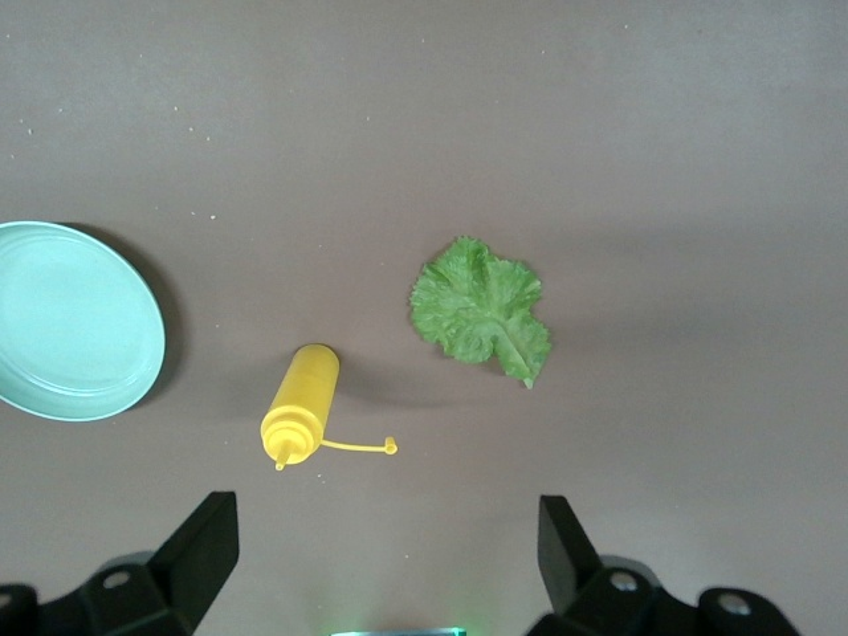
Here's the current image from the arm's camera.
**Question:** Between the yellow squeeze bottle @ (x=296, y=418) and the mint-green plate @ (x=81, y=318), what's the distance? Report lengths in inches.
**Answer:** 11 inches

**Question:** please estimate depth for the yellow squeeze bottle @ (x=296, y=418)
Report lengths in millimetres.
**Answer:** 383 millimetres

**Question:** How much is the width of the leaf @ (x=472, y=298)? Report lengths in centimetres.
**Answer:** 14 centimetres

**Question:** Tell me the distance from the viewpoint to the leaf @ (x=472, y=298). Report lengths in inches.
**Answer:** 19 inches

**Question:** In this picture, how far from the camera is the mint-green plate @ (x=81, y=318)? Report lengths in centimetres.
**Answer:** 50 centimetres

